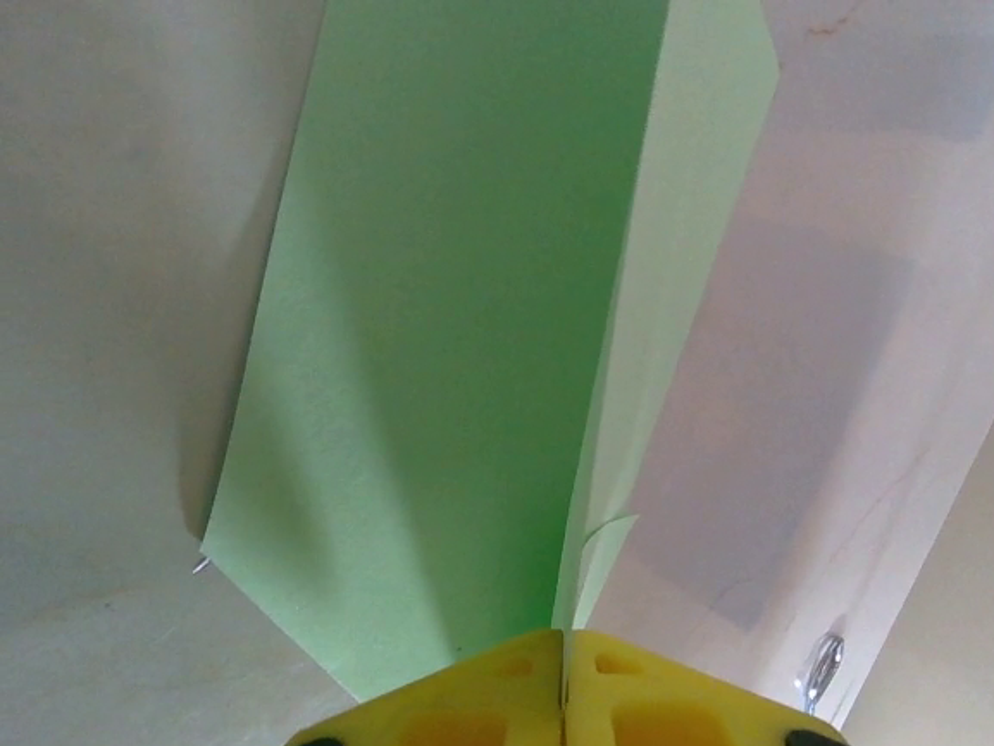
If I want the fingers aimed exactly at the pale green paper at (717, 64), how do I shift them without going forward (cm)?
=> right by 2.8, then up by 7.6
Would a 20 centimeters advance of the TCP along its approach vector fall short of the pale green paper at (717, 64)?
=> No
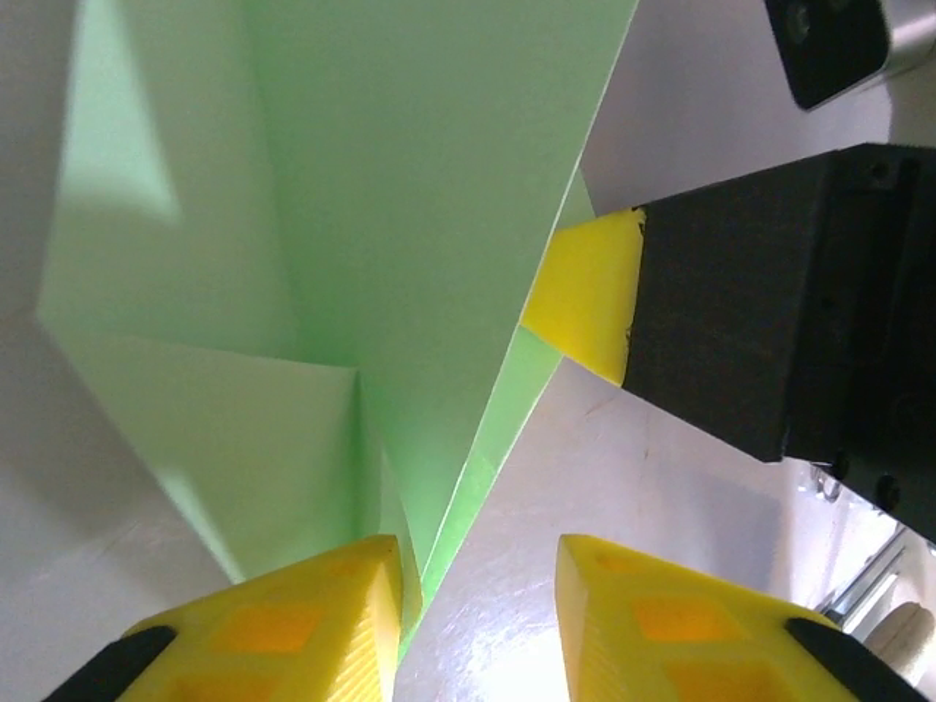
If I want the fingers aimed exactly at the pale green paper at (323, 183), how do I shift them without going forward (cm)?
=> left by 2.8, then up by 5.4
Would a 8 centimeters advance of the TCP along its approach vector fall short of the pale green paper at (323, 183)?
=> No
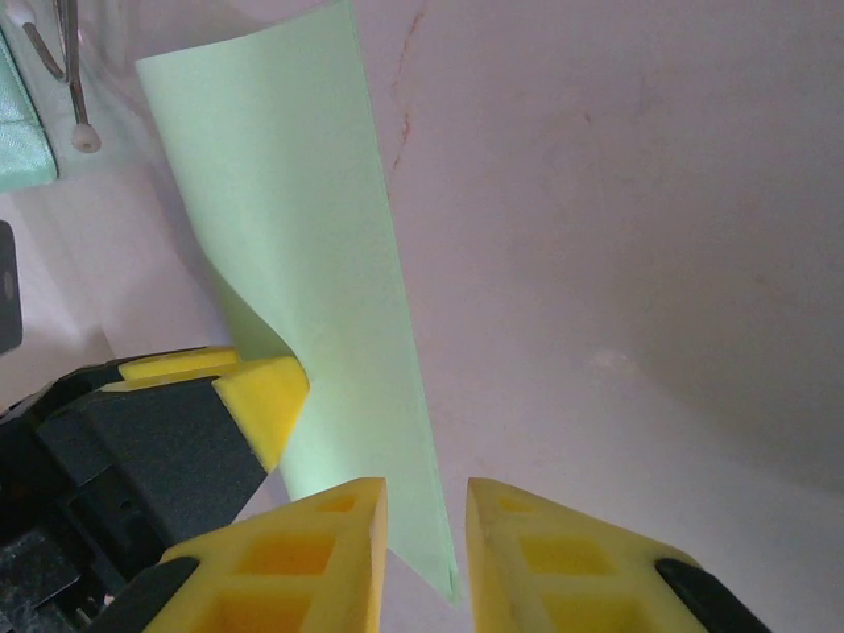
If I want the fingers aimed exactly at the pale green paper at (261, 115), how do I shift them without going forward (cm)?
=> left by 4.8, then up by 5.7
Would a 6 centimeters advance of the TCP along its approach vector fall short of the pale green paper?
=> Yes
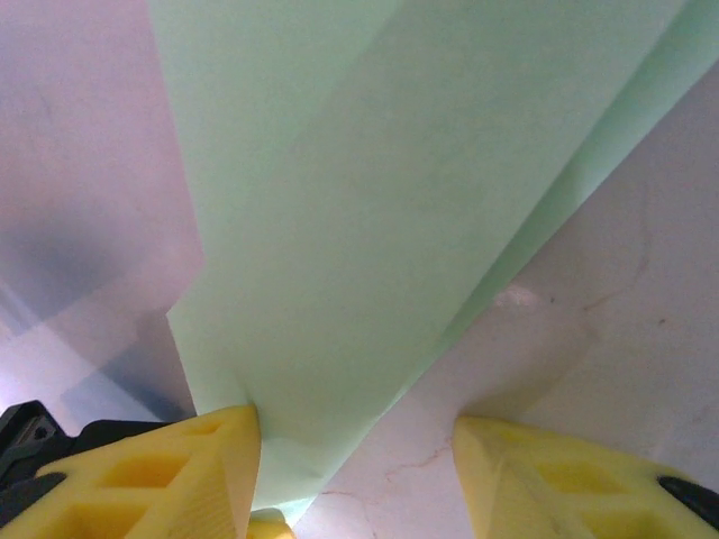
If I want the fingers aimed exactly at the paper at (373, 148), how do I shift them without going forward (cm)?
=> right by 0.1, then up by 5.9
